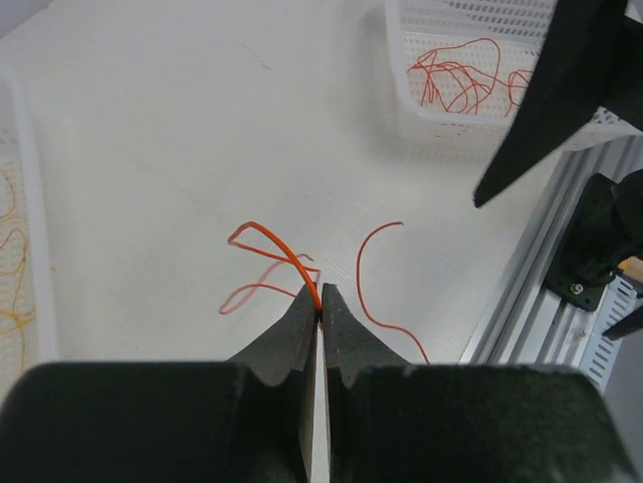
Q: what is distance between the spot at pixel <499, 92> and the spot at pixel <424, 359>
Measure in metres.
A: The spot at pixel <499, 92> and the spot at pixel <424, 359> sit about 0.407 metres from each other.
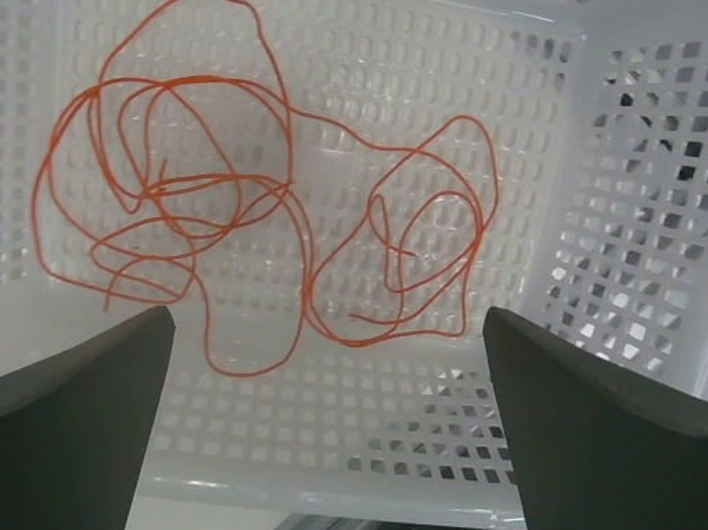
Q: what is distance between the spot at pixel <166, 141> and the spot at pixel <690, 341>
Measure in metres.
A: The spot at pixel <166, 141> and the spot at pixel <690, 341> sit about 0.261 metres from each other.
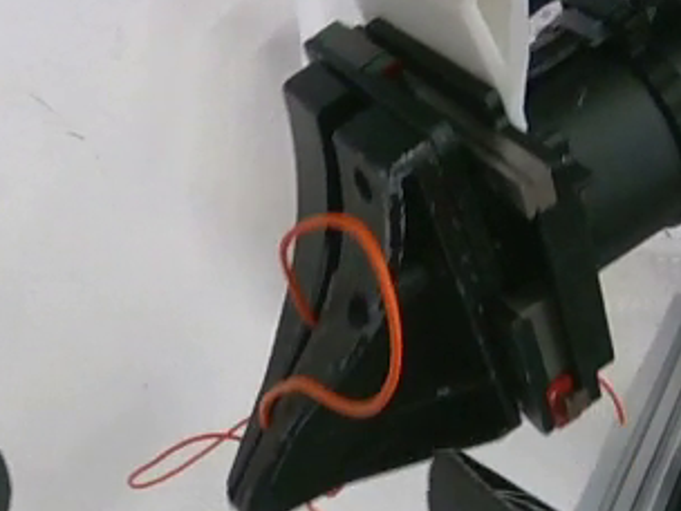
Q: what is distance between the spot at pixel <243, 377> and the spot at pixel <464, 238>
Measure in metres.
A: The spot at pixel <243, 377> and the spot at pixel <464, 238> sit about 0.360 metres from each other.
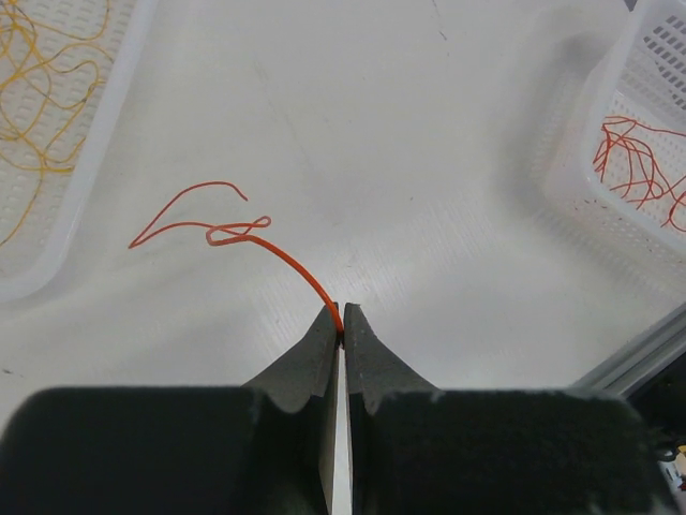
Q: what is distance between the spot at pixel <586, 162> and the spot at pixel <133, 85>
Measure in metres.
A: The spot at pixel <586, 162> and the spot at pixel <133, 85> sit about 0.418 metres from each other.
